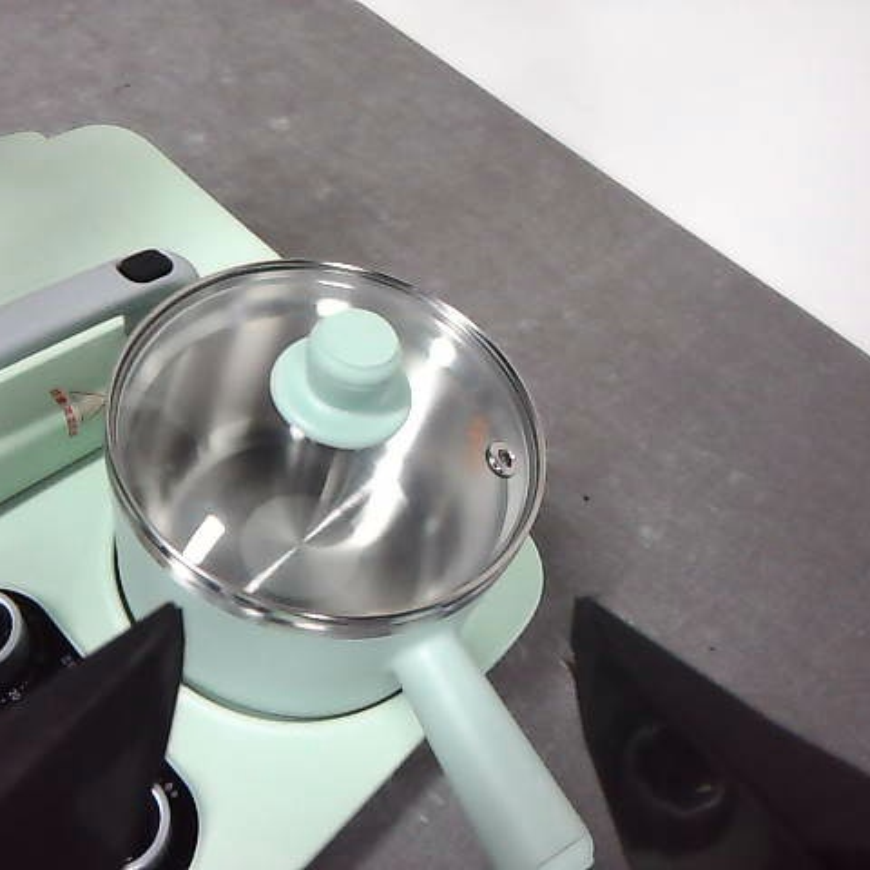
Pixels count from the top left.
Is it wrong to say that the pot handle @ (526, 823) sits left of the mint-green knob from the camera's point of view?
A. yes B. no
A
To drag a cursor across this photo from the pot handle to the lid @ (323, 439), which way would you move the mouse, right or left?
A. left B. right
A
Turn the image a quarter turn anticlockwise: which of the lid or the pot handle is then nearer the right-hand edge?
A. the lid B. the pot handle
B
